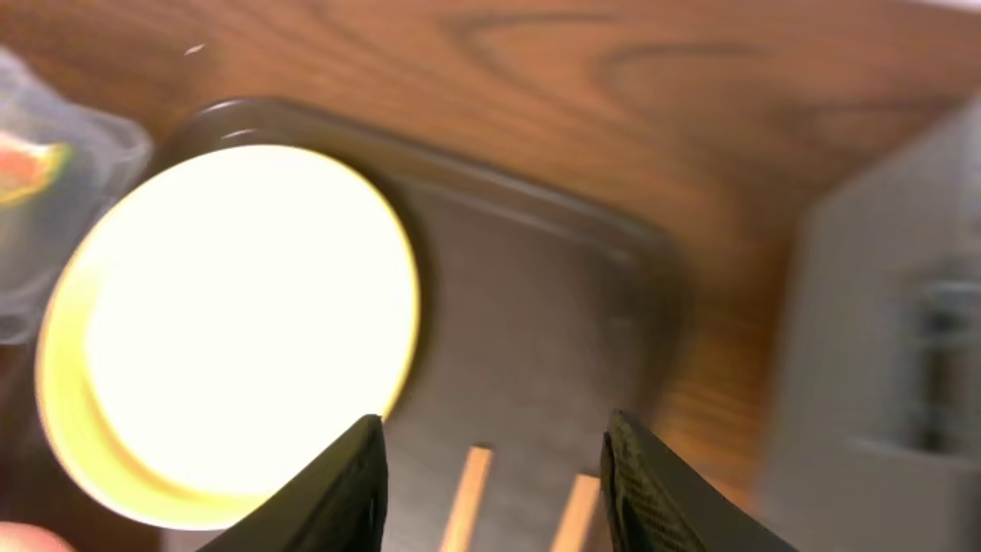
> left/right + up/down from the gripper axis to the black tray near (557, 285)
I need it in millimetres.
34mm to the right, 38mm down
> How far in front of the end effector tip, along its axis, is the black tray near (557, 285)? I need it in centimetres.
approx. 15.2cm
